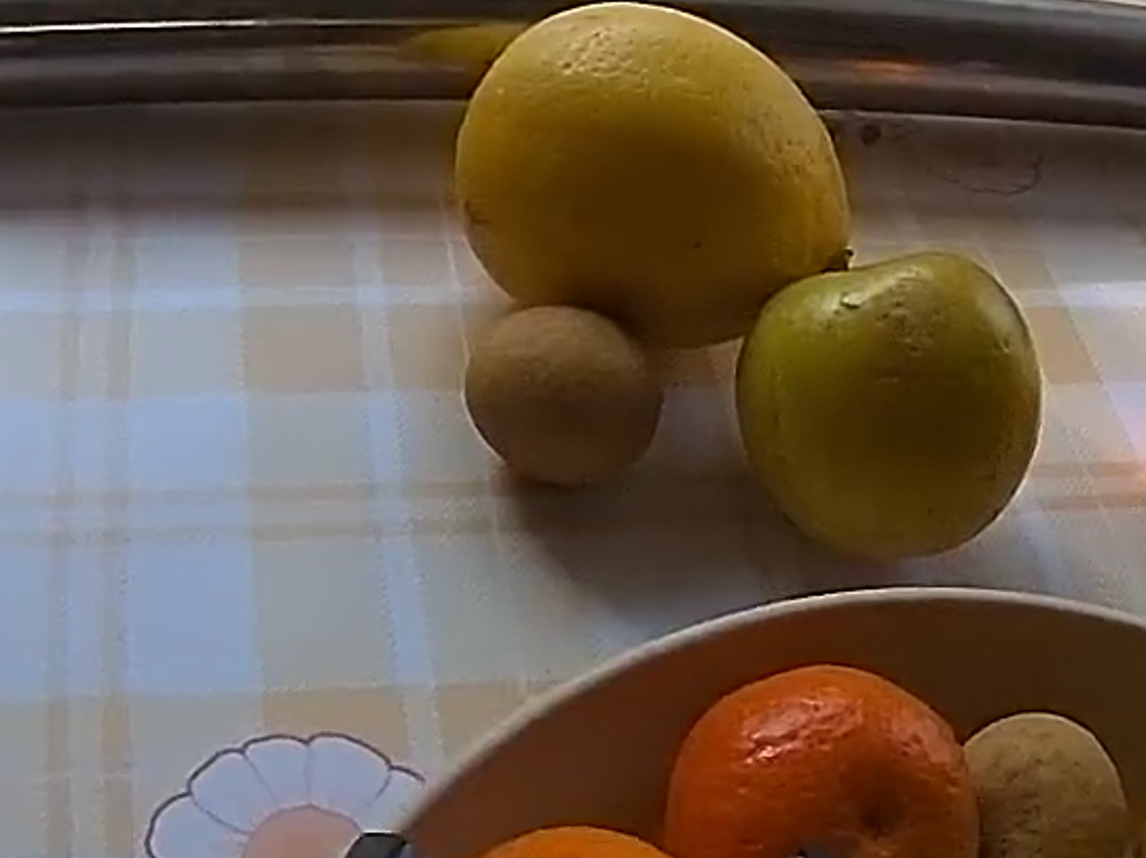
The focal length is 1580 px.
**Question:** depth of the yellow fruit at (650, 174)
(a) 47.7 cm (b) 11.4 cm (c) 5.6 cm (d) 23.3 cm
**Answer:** d

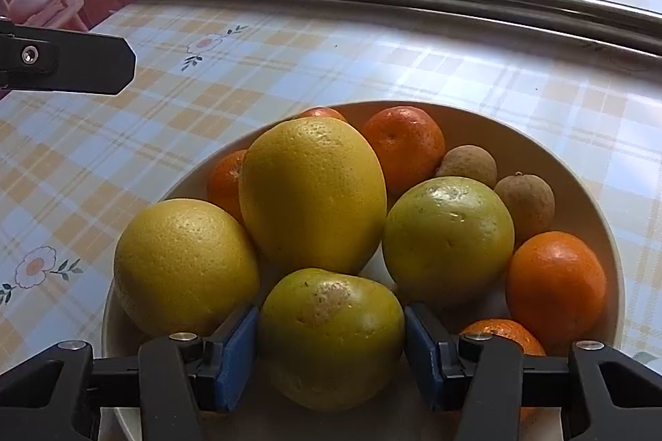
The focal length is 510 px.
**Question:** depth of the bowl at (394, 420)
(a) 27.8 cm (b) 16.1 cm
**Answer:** b

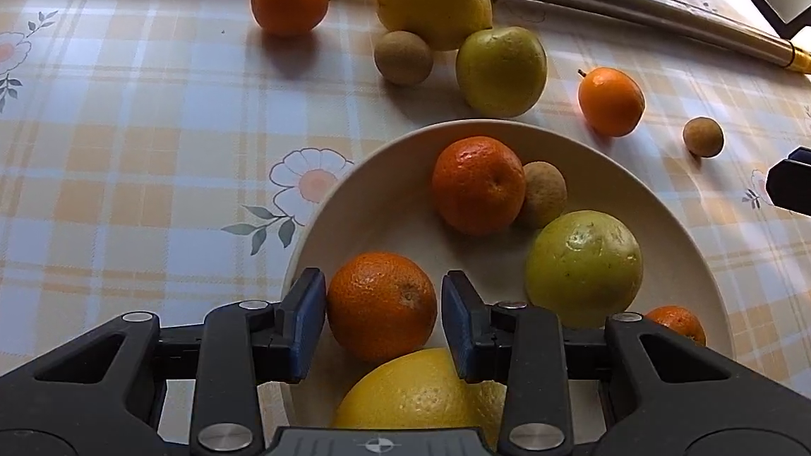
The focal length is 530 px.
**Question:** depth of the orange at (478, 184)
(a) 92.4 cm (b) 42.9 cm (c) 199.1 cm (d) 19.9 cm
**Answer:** d

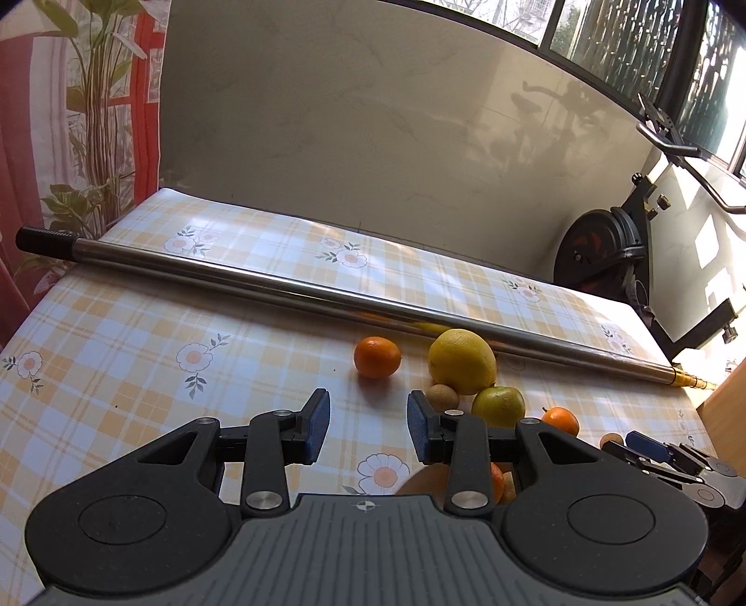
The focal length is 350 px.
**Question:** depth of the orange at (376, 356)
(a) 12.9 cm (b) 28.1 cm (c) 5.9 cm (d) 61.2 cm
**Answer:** b

